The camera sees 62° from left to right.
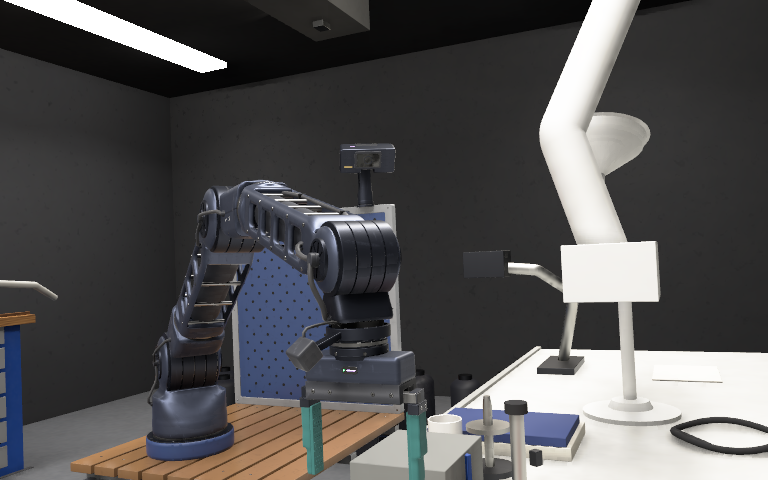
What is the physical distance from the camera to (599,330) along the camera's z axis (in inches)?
206.44

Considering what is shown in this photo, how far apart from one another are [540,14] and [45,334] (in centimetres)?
501.7

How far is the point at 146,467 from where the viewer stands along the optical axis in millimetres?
1381

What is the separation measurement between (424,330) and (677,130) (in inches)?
106.75

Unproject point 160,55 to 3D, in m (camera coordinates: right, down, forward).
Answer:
(-1.952, -1.611, 5.573)

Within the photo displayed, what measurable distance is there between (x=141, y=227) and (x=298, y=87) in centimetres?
220.3

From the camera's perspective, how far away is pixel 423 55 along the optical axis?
590.8 centimetres

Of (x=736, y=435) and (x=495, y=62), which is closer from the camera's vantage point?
(x=736, y=435)

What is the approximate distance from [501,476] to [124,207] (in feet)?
19.610

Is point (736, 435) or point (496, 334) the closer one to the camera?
point (736, 435)

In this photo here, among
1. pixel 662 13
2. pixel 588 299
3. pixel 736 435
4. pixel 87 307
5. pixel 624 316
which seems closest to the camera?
pixel 588 299

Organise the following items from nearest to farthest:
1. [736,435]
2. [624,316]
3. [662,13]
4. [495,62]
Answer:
1. [736,435]
2. [624,316]
3. [662,13]
4. [495,62]

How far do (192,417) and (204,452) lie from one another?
0.082 meters

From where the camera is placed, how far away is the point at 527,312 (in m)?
5.489

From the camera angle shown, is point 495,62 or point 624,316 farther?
point 495,62

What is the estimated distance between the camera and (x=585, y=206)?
4.819ft

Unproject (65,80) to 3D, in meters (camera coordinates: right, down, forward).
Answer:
(-2.962, -1.483, 5.935)

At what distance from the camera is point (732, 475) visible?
4.227 feet

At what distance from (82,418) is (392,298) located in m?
4.824

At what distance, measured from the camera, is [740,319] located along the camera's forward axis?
482.4cm

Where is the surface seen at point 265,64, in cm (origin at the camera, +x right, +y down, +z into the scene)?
(-113.5, -168.1, 611.3)

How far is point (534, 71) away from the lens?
215.87 inches

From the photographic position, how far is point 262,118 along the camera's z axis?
6.645 m
